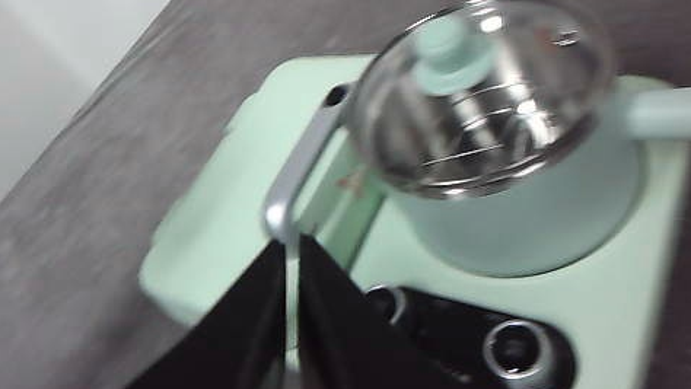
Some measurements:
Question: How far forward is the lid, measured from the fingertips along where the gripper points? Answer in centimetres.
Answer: 25.5 centimetres

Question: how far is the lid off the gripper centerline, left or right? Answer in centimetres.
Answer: 11.8 centimetres to the right

